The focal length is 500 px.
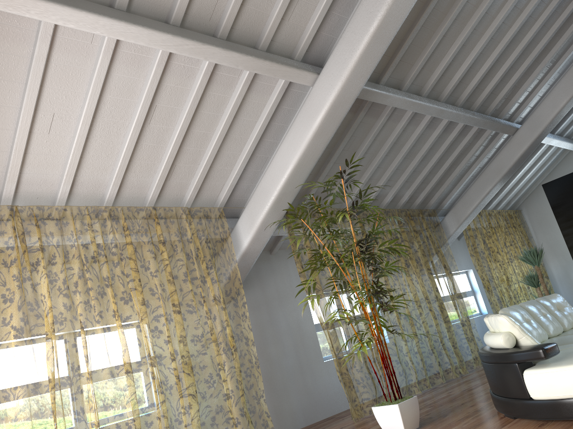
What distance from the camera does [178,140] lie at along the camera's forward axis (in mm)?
4547

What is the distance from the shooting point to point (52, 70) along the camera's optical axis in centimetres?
358

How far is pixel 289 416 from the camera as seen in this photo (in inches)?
238

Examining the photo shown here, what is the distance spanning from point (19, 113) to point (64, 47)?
604mm

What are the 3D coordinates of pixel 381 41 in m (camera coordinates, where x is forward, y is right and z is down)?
(4.25, 0.81, -1.48)

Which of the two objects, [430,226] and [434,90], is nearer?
[434,90]

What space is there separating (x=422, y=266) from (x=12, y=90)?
9813 mm

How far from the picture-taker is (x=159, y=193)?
16.4ft

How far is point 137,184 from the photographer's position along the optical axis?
475 centimetres

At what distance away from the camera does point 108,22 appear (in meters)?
3.28

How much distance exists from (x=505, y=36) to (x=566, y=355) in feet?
13.6

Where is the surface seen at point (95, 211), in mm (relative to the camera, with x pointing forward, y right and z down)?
(10907, -4200, -68)

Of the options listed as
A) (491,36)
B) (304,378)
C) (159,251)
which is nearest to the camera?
(491,36)

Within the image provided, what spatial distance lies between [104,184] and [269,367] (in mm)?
3053

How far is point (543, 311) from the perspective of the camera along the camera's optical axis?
5.27m

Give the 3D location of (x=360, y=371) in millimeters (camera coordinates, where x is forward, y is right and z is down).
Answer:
(9215, 1377, 2925)

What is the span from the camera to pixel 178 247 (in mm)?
10636

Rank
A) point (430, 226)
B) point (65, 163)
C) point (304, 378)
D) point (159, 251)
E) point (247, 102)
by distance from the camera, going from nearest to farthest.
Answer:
point (65, 163) → point (247, 102) → point (304, 378) → point (159, 251) → point (430, 226)

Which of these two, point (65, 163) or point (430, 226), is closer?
point (65, 163)

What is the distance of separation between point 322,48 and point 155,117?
5.60 feet

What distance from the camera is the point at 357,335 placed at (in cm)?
462

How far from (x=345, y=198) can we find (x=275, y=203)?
0.77 metres

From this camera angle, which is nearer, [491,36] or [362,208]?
[362,208]
